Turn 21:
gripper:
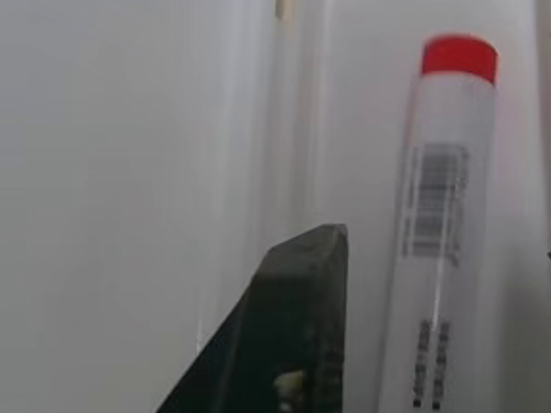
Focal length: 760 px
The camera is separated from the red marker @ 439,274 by 114 millimetres.
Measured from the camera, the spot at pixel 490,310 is 121 millimetres away.
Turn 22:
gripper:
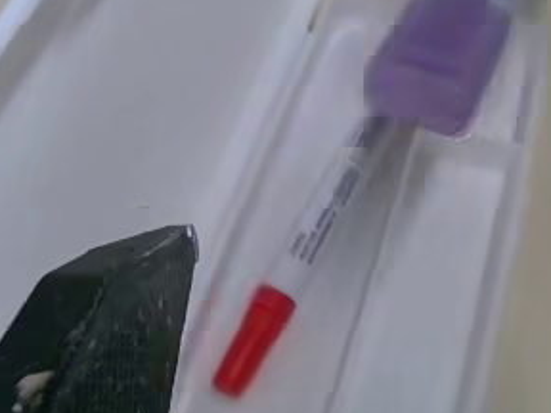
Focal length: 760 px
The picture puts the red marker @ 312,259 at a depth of 227 millimetres.
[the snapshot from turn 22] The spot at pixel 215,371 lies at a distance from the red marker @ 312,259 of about 43 millimetres.
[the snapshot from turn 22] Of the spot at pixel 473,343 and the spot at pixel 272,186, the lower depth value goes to the spot at pixel 473,343.
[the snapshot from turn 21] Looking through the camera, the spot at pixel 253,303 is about 85 millimetres away.
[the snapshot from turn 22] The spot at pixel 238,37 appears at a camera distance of 253 millimetres.
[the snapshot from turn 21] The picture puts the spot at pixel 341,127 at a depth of 139 millimetres.
